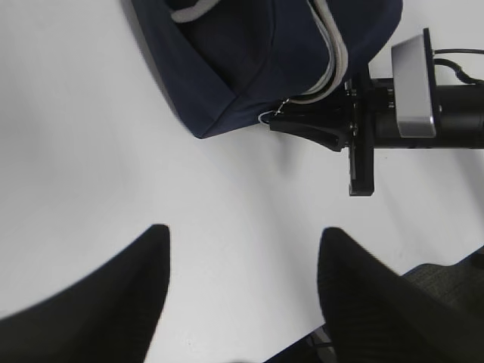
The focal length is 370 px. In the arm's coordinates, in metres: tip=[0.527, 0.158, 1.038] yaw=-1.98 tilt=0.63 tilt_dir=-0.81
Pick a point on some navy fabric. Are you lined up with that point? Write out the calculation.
Navy fabric: pixel (229, 64)
Going straight down, the gripper lands at: (170, 253)
Gap right in the picture ≈ 0.023 m
Gap up in the picture ≈ 0.138 m
Picture right, in the arm's axes = (cos(yaw), sin(yaw)) = (cos(-1.98), sin(-1.98)) = (-0.398, -0.917)
Picture up, in the arm's axes = (-sin(yaw), cos(yaw)) = (0.917, -0.398)
Move = gap right × picture right + gap up × picture up = 0.023 × (-0.398, -0.917) + 0.138 × (0.917, -0.398) = (0.117, -0.076) m
Target = tip + move = (0.527, 0.158) + (0.117, -0.076) = (0.644, 0.082) m
Distance to move = √(0.117² + (-0.076)²) = 0.140 m
Lined up (within 0.02 m)? 0.140 ≥ 0.02, so no
